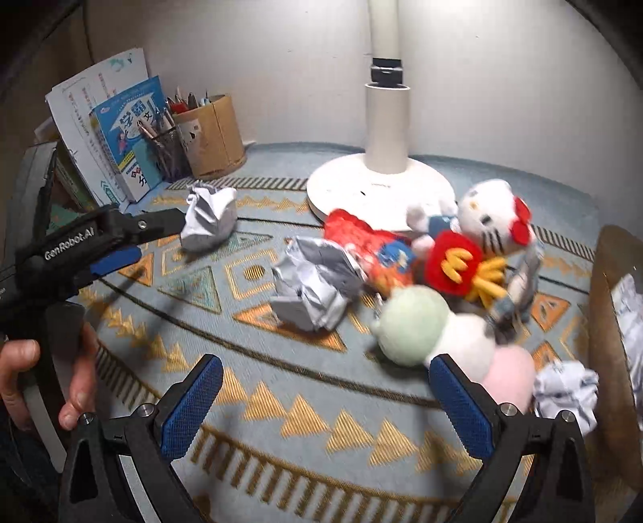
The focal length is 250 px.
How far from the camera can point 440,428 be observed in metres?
0.12

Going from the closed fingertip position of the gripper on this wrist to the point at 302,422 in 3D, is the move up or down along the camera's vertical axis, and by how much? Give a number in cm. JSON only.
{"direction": "down", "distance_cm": 4.6}

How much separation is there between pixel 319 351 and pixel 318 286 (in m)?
0.04

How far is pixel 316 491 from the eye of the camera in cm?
10.2

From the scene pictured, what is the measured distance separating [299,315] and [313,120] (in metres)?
0.29

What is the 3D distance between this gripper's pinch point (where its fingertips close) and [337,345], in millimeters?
30

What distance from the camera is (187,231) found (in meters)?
0.19

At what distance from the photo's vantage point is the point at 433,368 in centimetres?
10.4

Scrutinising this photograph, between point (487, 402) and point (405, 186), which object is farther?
point (405, 186)

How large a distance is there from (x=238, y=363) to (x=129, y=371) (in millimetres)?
110

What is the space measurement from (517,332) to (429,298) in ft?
0.30

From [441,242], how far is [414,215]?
0.095 ft

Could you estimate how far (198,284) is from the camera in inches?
7.99

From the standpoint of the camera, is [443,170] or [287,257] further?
[443,170]

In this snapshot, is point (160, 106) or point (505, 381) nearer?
point (505, 381)

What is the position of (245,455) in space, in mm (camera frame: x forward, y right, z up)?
(117, -47, -104)

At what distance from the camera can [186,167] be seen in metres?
0.35

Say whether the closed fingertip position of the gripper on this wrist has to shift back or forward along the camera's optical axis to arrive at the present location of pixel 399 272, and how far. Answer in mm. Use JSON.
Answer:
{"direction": "forward", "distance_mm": 38}

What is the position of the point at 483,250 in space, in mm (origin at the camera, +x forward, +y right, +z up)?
(128, 98, 20)

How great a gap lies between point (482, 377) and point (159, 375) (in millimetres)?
220

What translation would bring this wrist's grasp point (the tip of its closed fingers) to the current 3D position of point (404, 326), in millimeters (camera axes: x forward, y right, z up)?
(1, 44, 12)

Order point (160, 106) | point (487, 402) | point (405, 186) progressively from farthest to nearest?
point (160, 106) > point (405, 186) > point (487, 402)

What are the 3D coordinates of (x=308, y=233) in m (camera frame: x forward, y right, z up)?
(0.226, -0.014, 0.045)

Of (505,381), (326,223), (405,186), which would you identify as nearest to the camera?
(505,381)

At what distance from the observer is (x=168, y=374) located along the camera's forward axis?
15.1 cm

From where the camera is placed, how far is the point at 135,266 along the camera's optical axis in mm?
232

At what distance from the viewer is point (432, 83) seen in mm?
203
